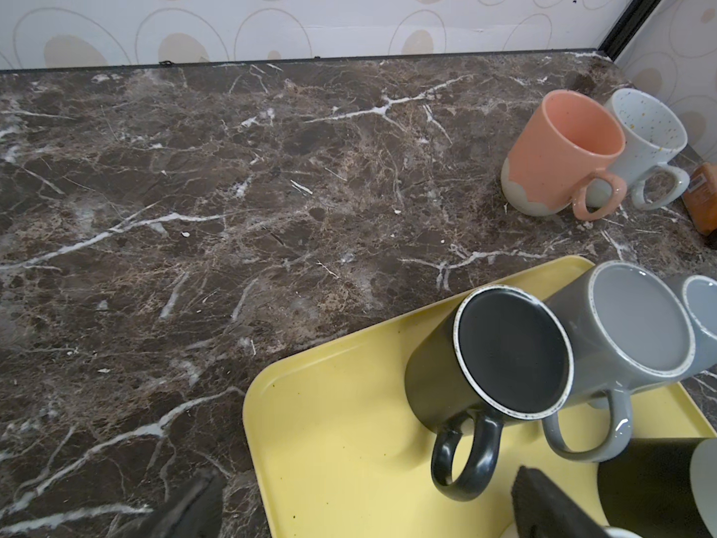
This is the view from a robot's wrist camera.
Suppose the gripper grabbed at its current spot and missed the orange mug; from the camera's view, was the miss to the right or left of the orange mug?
left
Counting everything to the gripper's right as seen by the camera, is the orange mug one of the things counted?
yes
